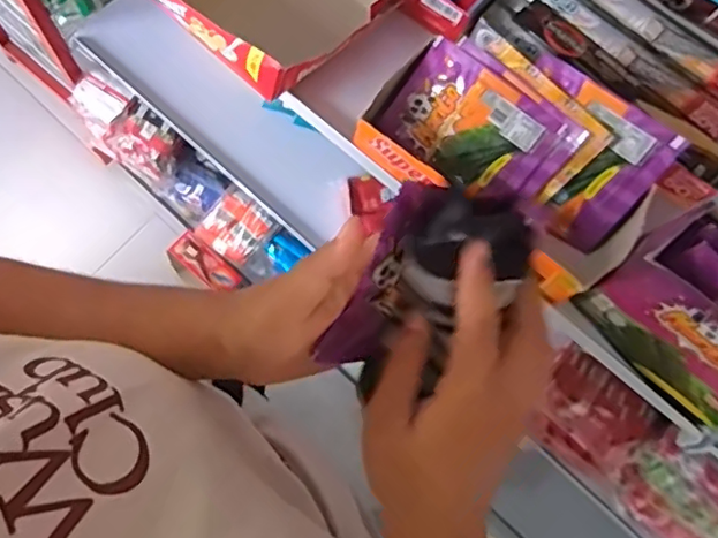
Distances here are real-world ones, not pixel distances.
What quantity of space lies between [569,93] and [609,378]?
433mm

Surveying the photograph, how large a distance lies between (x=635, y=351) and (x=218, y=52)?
0.399 metres

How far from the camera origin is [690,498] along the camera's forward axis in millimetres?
852

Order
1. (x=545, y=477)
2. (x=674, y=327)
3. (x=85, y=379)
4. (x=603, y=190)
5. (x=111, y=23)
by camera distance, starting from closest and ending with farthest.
(x=85, y=379)
(x=674, y=327)
(x=603, y=190)
(x=111, y=23)
(x=545, y=477)

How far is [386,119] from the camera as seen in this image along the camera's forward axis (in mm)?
558

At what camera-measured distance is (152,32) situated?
1.058 metres

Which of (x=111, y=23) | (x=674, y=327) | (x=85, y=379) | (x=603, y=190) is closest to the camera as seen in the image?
(x=85, y=379)

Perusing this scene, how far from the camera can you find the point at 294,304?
0.324 m

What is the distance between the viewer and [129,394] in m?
0.293

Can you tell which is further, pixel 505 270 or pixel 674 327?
pixel 674 327

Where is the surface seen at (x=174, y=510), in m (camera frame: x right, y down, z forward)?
(-0.074, 0.091, 0.274)

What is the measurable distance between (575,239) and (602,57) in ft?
0.518

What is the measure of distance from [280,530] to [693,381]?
33.9cm

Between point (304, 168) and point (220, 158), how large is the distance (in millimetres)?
158

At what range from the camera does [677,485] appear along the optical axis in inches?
33.52

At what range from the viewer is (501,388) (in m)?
0.347

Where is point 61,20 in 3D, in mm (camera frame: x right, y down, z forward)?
(-505, -421, 1028)

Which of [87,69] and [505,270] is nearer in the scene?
[505,270]

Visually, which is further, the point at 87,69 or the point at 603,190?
the point at 87,69

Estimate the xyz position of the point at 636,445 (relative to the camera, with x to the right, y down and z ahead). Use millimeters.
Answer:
(311, 190, 853)

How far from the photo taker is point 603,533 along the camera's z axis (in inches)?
53.49

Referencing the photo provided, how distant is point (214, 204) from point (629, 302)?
820 mm

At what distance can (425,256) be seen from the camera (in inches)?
13.54
